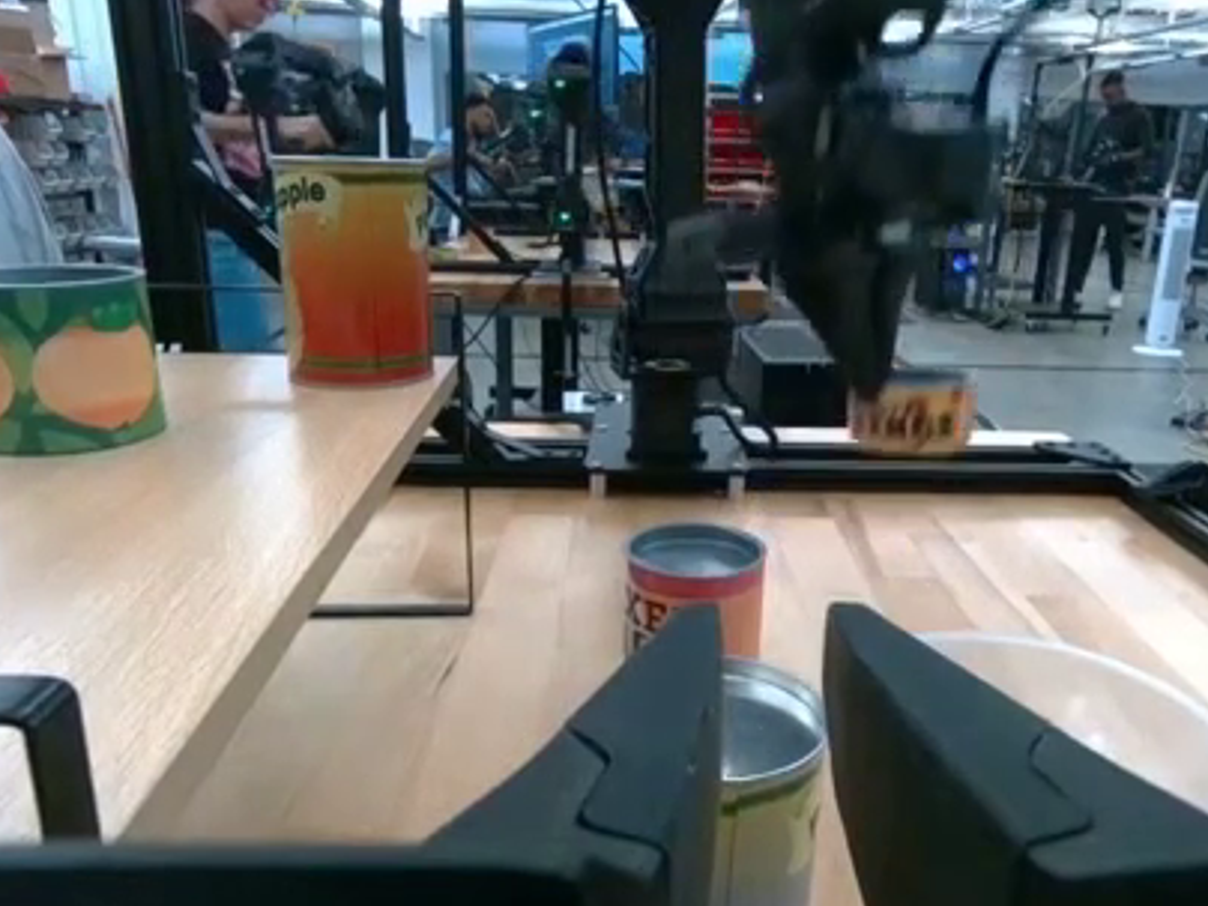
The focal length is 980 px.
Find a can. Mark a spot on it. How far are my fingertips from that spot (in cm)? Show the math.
Where the fingertips would meet: at (783, 667), depth ≈ 10.9 cm
Can: at (354, 279), depth ≈ 42.8 cm
Forward = object depth − fingertip depth = 42.8 − 10.9 = 31.9 cm
Right of the fingertips ≈ -15.8 cm
Down from the fingertips ≈ -11.6 cm
Distance = √(forward² + right² + down²) = √(31.9² + (-15.8)² + (-11.6)²) = 37.4 cm
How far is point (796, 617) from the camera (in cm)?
56.6
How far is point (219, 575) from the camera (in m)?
0.246
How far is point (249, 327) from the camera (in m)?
0.727
